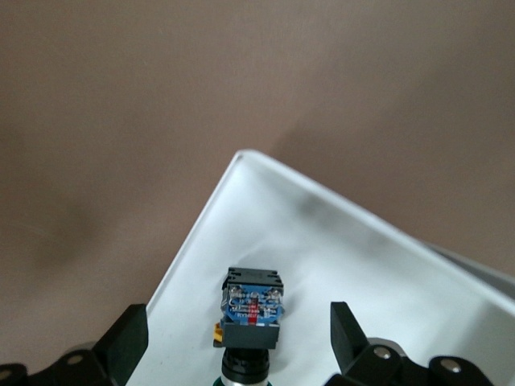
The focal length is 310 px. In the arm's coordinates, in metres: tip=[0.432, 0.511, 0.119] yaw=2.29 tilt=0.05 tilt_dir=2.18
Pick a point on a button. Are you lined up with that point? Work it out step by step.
Button: at (252, 310)
Spot straight below the gripper: (240, 251)
Offset right in the image: about 0.008 m
Offset up in the image: about -0.028 m
Image right, in the arm's axes = (cos(yaw), sin(yaw)) = (cos(2.29), sin(2.29)) = (-0.659, 0.752)
Image up, in the arm's axes = (-sin(yaw), cos(yaw)) = (-0.752, -0.659)
Move = offset right * image right + offset up * image up = 0.008 * (-0.659, 0.752) + (-0.028) * (-0.752, -0.659) = (0.016, 0.024) m
Target = tip + move = (0.432, 0.511) + (0.016, 0.024) = (0.448, 0.535) m
Distance to move = sqrt(0.016^2 + 0.024^2) = 0.029 m
Lined up (within 0.02 m)? 0.029 >= 0.02, so no
